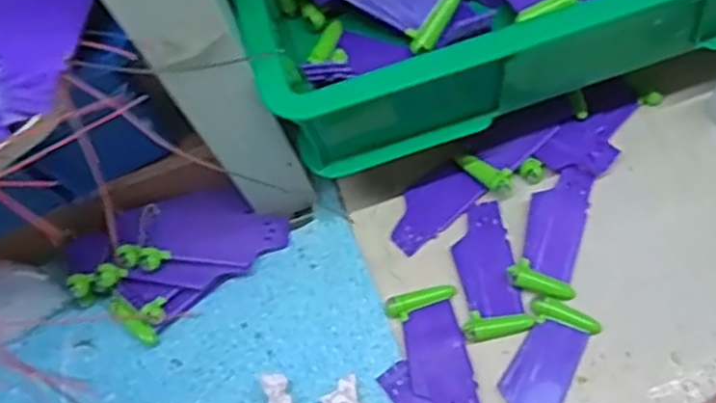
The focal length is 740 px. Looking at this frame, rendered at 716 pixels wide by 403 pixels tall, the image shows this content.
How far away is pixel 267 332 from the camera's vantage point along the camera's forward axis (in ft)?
1.56

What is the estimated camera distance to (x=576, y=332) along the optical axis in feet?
1.42

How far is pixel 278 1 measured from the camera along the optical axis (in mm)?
484

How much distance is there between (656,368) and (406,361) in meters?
0.15

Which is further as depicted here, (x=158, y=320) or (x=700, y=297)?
(x=158, y=320)

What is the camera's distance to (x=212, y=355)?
476mm

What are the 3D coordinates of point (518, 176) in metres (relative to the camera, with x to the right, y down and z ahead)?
(0.107, -0.016, 0.486)

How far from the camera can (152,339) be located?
1.564 ft

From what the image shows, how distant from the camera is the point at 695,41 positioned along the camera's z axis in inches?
16.65

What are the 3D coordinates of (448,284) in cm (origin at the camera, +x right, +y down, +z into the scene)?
(5.7, 5.3, 46.5)

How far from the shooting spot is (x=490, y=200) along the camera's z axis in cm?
48.3

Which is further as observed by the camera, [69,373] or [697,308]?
[69,373]

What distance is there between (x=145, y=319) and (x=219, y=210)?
3.22 inches

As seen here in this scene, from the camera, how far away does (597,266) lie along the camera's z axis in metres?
0.45

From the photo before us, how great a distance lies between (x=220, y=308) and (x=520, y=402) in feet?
0.66

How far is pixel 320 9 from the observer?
48.1 centimetres

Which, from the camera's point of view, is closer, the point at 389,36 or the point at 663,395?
the point at 663,395

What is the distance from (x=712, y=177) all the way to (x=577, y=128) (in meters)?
0.10

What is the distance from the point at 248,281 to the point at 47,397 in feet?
0.46

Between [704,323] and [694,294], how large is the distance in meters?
0.02

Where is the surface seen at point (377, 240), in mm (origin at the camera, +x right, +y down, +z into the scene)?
(13, 26, 489)
